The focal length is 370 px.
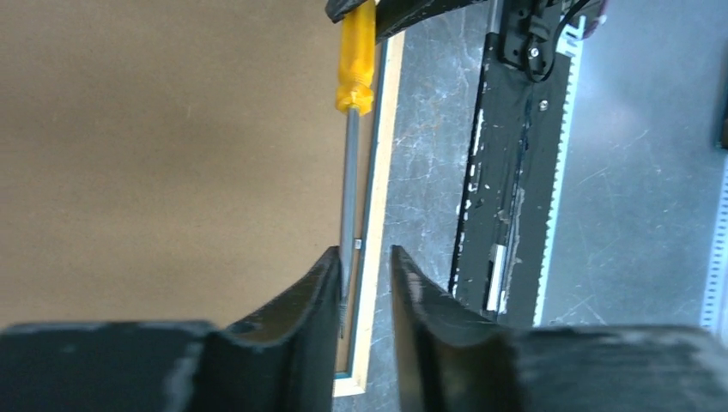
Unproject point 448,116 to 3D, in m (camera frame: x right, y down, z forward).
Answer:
(0.075, -0.087, 0.353)

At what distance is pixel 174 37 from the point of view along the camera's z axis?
249mm

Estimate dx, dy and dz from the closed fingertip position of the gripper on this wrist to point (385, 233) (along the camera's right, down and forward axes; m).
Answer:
(0.016, 0.005, 0.185)

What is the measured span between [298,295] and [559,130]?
0.401 meters

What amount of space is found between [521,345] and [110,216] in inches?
10.92

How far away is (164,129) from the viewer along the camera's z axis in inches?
9.84

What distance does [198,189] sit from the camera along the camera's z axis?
261 millimetres

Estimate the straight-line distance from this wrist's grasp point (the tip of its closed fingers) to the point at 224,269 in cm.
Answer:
16.5

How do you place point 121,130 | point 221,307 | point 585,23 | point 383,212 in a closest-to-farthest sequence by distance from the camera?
point 121,130 < point 221,307 < point 383,212 < point 585,23

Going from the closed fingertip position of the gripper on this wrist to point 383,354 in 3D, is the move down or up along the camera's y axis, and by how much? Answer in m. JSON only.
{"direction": "down", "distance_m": 0.118}

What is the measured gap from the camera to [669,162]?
0.496 meters

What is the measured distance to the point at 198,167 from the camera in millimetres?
260

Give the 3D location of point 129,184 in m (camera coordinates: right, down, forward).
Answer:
(-0.160, -0.015, 0.244)

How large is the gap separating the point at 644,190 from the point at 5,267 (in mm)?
634

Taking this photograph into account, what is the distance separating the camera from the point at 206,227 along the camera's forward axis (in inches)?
10.44

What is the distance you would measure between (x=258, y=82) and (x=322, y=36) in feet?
0.208

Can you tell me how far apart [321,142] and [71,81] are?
16.3cm

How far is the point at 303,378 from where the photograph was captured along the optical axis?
0.060 meters

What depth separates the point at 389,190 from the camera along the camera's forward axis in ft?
1.093

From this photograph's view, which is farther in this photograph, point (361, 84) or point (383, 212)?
point (383, 212)

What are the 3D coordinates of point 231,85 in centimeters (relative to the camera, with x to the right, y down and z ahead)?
(-10.0, -8.8, 26.5)

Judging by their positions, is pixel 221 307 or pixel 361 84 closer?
pixel 361 84

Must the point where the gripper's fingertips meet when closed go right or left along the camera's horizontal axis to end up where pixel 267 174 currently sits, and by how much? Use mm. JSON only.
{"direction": "left", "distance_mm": 75}

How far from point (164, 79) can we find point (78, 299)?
0.155 metres

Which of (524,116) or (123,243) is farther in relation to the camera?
(524,116)

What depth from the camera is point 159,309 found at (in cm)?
25.9

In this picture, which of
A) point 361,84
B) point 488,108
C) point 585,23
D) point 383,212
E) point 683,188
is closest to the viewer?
point 361,84
